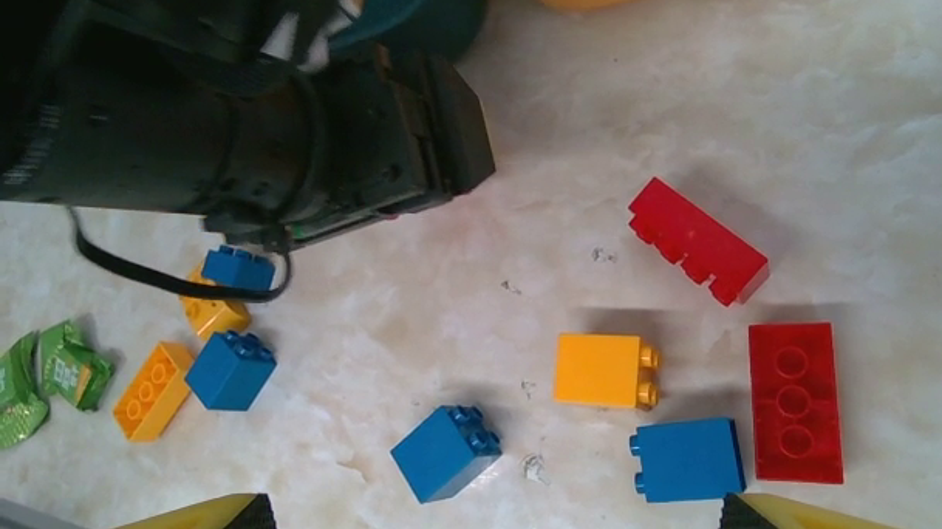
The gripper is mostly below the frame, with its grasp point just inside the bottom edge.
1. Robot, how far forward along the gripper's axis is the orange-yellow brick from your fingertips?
16.0 cm.
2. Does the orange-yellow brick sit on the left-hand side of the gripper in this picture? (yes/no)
No.
